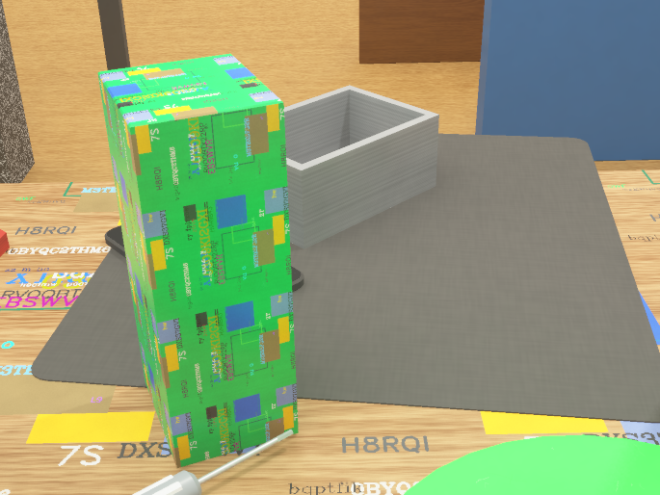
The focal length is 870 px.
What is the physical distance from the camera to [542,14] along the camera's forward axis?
8.179ft

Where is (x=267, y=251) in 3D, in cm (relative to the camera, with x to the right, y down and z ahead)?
(-3.0, 0.2, 41.5)

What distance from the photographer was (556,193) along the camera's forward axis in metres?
0.73

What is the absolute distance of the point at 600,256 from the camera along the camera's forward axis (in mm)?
639

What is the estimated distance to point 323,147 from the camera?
774 millimetres

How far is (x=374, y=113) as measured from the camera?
75.8 centimetres

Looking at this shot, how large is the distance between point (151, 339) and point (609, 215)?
41.0 cm

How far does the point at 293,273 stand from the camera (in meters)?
0.61

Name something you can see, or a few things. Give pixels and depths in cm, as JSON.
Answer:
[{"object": "box", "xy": [206, 248], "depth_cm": 40.1}, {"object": "bin", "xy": [356, 168], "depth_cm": 66.4}]

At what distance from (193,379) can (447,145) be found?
1.503 feet

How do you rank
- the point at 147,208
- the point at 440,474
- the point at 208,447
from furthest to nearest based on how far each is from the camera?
the point at 208,447 > the point at 440,474 > the point at 147,208

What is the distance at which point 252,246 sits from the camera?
0.41 meters

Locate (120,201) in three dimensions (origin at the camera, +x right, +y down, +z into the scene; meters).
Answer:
(-0.107, -0.023, 0.443)

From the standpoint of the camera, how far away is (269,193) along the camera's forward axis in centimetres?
40.0

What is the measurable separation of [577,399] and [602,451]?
6.2 centimetres

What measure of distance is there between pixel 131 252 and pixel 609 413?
278 millimetres

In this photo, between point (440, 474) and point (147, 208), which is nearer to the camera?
point (147, 208)

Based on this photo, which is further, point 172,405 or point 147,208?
point 172,405
